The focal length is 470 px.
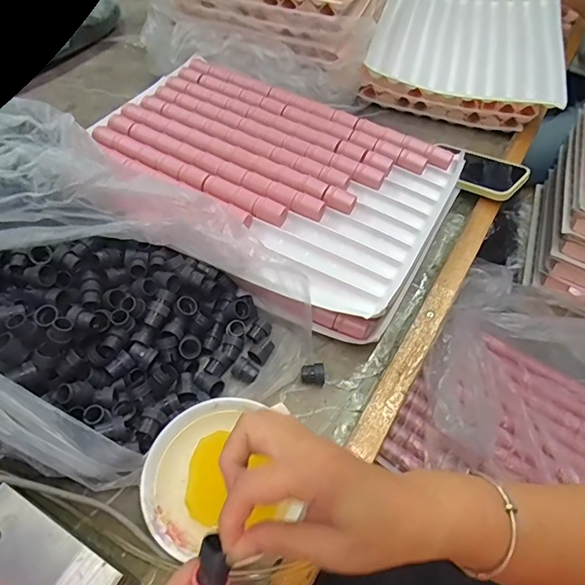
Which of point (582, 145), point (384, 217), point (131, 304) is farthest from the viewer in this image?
point (582, 145)

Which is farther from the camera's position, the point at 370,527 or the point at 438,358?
the point at 438,358

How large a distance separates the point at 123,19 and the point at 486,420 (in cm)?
97.7

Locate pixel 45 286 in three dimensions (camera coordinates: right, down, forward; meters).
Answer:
(-0.236, -0.005, 0.447)

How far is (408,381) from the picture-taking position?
462 millimetres

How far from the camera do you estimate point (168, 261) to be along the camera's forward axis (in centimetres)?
49.2

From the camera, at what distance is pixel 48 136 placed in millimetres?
500

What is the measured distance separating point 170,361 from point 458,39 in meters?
0.824

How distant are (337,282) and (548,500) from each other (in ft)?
0.854

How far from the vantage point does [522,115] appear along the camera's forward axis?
0.730m

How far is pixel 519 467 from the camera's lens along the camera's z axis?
0.677 m

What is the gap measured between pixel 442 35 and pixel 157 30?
0.533 metres

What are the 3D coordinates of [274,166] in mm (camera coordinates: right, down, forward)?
(-22, -153, 566)

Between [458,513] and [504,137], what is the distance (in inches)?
26.37

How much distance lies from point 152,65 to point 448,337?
64.9 centimetres

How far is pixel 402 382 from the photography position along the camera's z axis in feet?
1.507

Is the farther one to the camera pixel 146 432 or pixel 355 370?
pixel 355 370

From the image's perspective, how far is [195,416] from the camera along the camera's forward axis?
0.420 m

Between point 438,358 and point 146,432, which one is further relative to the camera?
point 438,358

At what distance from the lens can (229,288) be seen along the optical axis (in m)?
0.515

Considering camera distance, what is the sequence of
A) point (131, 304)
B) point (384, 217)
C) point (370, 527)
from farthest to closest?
point (384, 217)
point (131, 304)
point (370, 527)

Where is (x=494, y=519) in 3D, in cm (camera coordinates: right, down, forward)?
(12.0, 13.4, 27.8)

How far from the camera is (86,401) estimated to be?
0.409m
